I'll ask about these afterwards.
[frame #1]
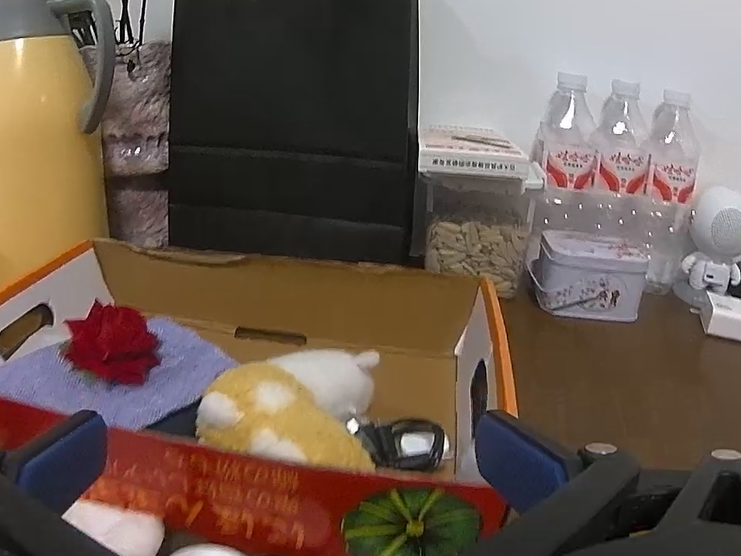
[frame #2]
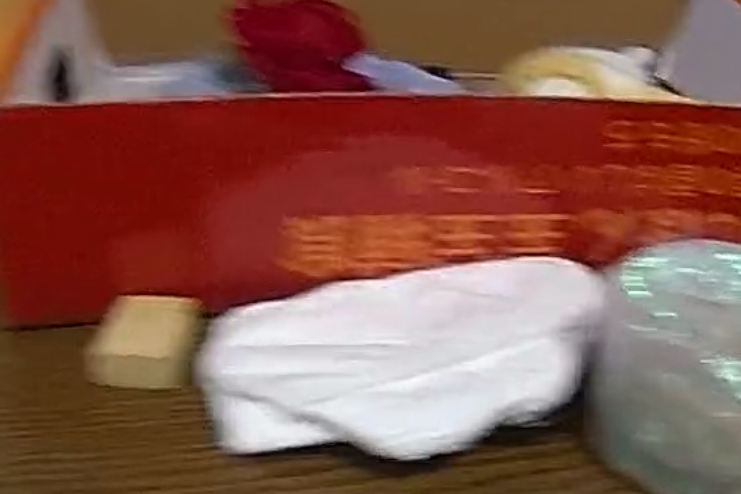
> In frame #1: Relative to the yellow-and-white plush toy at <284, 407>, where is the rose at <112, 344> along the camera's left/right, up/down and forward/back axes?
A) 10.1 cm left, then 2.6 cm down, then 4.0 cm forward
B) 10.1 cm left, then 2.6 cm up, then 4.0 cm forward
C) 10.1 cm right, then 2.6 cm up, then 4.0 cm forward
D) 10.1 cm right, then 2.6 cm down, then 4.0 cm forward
B
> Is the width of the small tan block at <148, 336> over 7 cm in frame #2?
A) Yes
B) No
B
